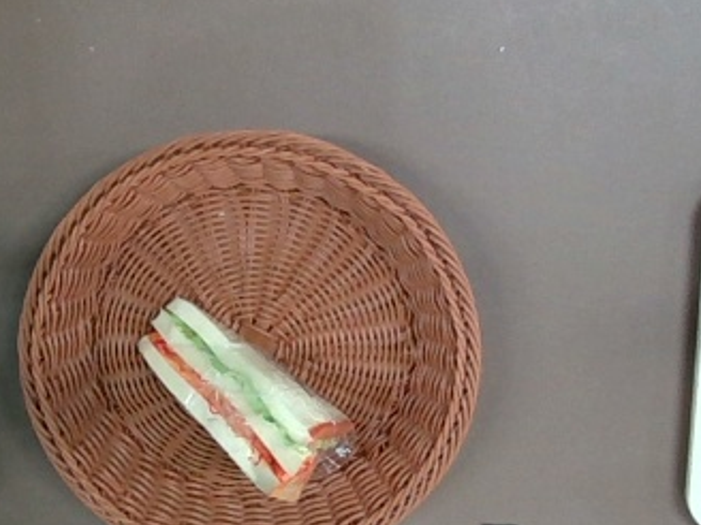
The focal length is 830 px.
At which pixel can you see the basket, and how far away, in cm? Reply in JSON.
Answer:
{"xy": [253, 348], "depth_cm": 52.4}

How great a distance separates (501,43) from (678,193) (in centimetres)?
15.8

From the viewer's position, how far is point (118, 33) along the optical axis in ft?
1.732

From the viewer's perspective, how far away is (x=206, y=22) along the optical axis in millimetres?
530

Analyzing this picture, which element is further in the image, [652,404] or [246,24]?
[652,404]

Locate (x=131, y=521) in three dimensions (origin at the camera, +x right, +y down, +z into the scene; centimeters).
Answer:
(-14.6, 17.3, 54.2)

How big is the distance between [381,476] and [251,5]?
0.323 metres

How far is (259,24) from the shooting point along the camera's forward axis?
1.746 ft

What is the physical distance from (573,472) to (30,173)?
43.5cm

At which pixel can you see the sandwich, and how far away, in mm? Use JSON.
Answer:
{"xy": [248, 393], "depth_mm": 489}

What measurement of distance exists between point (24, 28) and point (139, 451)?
294mm

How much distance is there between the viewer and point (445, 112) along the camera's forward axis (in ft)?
1.806

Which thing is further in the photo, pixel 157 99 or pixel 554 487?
pixel 554 487

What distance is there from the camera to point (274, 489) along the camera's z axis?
1.518 feet

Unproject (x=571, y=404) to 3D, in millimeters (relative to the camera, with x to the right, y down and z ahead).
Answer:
(156, 101, 596)

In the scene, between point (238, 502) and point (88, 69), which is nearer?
point (88, 69)

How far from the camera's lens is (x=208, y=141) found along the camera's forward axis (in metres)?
0.494

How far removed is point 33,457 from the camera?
1.902 ft

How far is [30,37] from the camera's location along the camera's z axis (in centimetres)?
52.5
